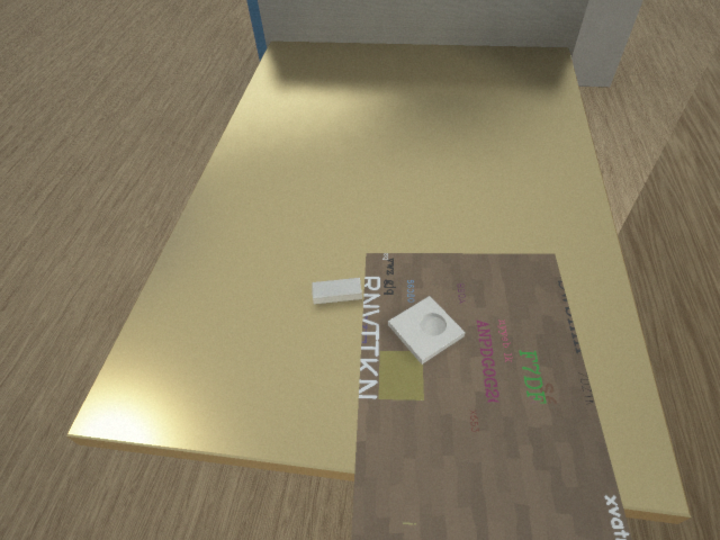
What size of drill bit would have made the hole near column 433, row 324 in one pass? 0.030 m.
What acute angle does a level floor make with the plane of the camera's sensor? 39 degrees.
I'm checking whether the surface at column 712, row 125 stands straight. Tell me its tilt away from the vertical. 0 degrees.
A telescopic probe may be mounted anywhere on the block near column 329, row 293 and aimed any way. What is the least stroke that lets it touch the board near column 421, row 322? 0.047 m.
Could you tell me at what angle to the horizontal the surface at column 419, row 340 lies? 0 degrees.
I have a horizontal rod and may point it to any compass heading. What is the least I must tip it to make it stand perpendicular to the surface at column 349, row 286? 90 degrees.
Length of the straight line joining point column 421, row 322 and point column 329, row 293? 0.113 m.
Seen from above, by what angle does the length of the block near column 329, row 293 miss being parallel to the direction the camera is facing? 88 degrees.
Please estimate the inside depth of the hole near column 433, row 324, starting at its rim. 0.007 m.
